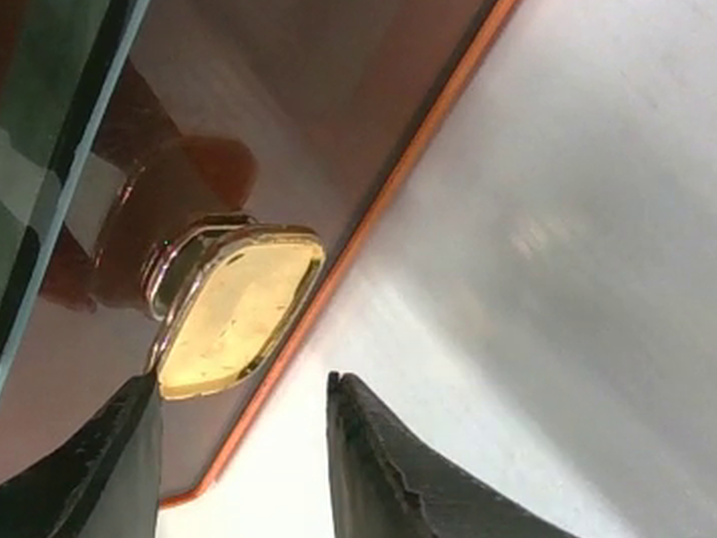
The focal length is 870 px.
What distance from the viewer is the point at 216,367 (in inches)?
6.06

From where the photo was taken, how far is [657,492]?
0.14m

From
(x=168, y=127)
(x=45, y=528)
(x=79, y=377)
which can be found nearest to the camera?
(x=45, y=528)

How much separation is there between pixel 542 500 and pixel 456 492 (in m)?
0.07

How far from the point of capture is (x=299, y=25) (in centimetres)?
12.4

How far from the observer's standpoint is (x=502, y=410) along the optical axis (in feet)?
0.53

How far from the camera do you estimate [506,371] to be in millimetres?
161

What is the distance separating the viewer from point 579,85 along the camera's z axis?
148 mm

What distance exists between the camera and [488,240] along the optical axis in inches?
6.37

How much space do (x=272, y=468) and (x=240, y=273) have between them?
7.9cm

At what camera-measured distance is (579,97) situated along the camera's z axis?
0.487 feet

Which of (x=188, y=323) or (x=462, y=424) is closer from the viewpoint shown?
(x=188, y=323)

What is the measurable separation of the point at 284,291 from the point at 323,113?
0.101 ft

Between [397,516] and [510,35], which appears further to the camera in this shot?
[510,35]

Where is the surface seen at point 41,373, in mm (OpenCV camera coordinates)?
(-54, 18, 143)

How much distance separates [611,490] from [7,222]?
0.343 feet

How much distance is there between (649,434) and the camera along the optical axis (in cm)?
14.3

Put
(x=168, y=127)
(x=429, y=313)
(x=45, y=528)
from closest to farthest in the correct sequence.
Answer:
(x=45, y=528) < (x=168, y=127) < (x=429, y=313)

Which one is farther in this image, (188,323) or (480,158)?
(480,158)

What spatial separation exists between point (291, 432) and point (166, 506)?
0.168ft

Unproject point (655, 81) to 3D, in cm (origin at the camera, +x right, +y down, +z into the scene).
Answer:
(4.5, -2.8, 14.0)

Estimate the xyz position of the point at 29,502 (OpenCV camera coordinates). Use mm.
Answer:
(-34, 24, 85)

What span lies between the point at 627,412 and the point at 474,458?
1.27 inches
